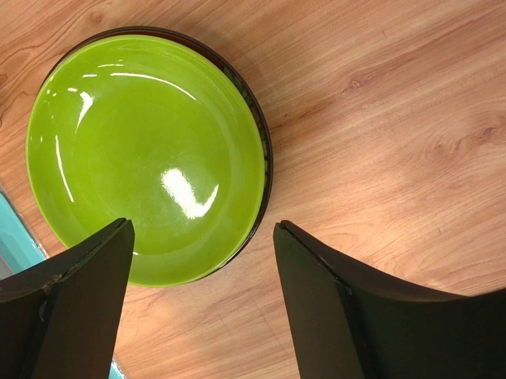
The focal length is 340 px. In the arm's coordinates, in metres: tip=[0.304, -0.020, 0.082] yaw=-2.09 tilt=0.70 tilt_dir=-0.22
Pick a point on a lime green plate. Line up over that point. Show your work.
Lime green plate: pixel (144, 146)
Spot straight below the gripper: (224, 197)
Gap right in the picture ≈ -0.051 m
Gap up in the picture ≈ 0.029 m
Picture right, in the arm's axes = (cos(yaw), sin(yaw)) = (cos(-2.09), sin(-2.09)) = (-0.496, -0.868)
Picture up, in the arm's axes = (-sin(yaw), cos(yaw)) = (0.868, -0.496)
Move = gap right × picture right + gap up × picture up = -0.051 × (-0.496, -0.868) + 0.029 × (0.868, -0.496) = (0.050, 0.030) m
New position = tip + move = (0.304, -0.020) + (0.050, 0.030) = (0.354, 0.010) m
Distance to move = √(0.050² + 0.030²) = 0.058 m
Lined up already (within 0.02 m)? 0.058 ≥ 0.02, so no
